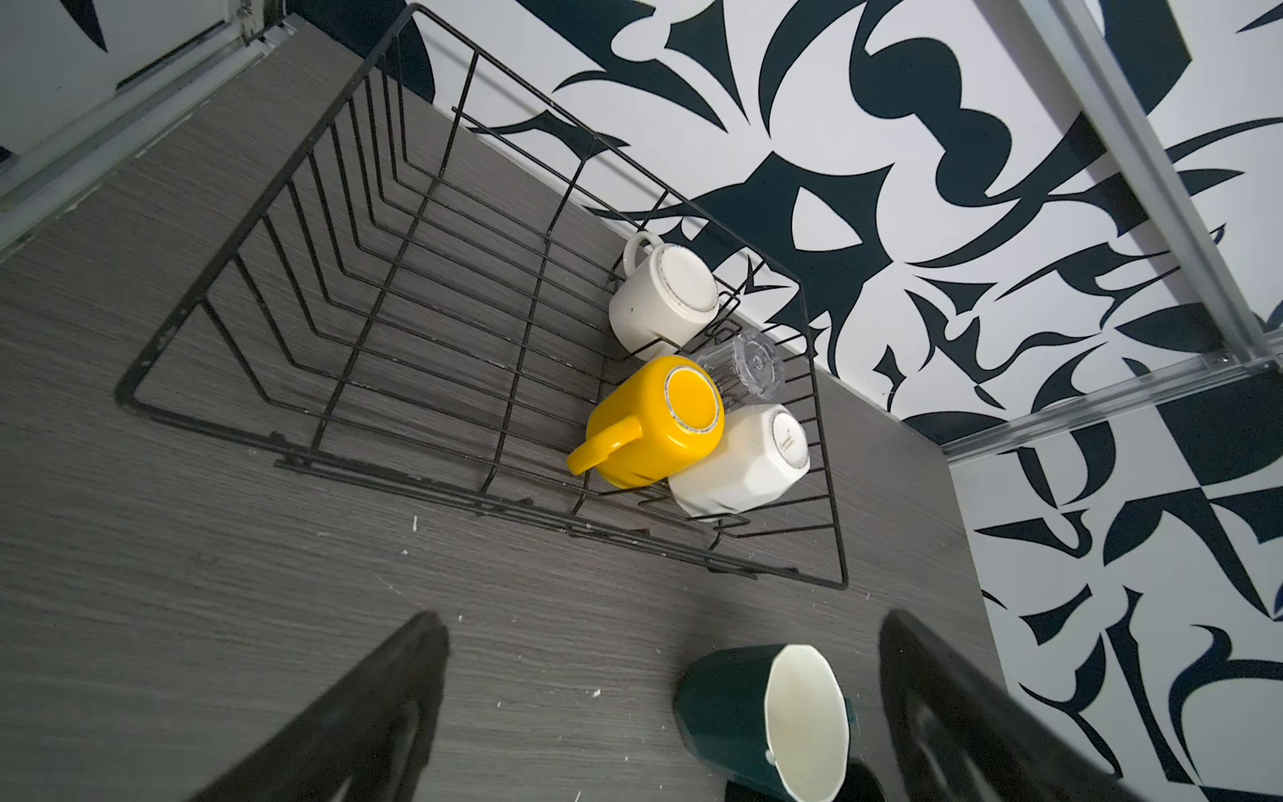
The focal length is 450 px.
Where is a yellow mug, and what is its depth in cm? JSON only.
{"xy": [657, 424], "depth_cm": 30.6}
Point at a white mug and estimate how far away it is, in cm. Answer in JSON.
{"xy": [665, 299], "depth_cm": 39.4}
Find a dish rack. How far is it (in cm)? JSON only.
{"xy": [385, 338], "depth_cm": 33.5}
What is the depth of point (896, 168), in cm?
51.4
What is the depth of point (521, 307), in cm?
42.5
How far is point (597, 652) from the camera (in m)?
0.34
